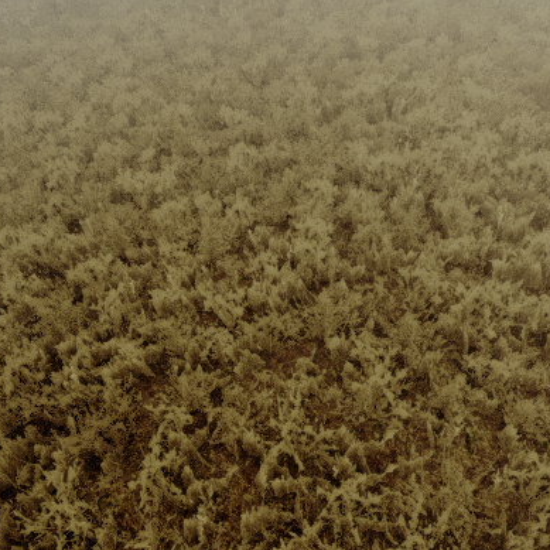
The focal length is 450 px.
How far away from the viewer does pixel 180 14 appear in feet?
41.9

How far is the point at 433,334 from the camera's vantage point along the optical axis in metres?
4.69

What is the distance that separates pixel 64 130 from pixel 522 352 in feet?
26.3

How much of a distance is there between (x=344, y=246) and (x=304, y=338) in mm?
1487

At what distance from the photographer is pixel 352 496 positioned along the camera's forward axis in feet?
11.7

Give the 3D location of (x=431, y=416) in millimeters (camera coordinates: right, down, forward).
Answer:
(1377, 1233, 4161)

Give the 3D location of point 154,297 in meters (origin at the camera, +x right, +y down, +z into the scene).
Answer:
(-1.41, 0.25, 5.24)

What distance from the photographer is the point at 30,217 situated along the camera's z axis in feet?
21.8

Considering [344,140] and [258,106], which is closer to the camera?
[344,140]

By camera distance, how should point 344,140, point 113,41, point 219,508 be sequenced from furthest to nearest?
point 113,41 → point 344,140 → point 219,508

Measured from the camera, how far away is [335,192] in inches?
242

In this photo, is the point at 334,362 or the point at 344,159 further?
the point at 344,159

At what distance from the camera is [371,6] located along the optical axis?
39.7 ft

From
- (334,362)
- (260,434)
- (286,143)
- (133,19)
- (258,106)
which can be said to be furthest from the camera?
(133,19)

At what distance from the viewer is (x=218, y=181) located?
677 cm

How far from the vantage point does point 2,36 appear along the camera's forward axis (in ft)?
39.9

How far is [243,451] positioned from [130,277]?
2.41m

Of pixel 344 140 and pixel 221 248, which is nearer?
pixel 221 248

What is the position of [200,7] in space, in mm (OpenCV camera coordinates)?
(-2212, -7853, 12673)

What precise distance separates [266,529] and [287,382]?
1216 mm

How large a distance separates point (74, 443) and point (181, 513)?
44.1 inches

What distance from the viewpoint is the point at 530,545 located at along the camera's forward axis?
342cm

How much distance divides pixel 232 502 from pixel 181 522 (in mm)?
454
